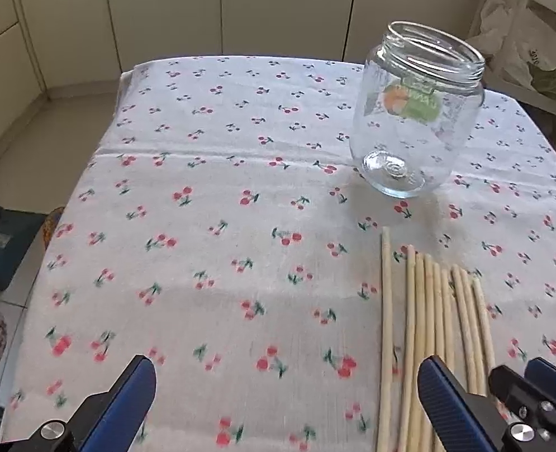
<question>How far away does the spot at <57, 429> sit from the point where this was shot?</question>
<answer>0.061m</answer>
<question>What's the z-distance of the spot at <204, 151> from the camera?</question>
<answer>0.272m</answer>
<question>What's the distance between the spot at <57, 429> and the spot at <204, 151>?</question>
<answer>0.238m</answer>
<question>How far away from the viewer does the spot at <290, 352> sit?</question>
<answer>0.173m</answer>
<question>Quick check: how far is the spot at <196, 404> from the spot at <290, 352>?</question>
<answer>0.056m</answer>
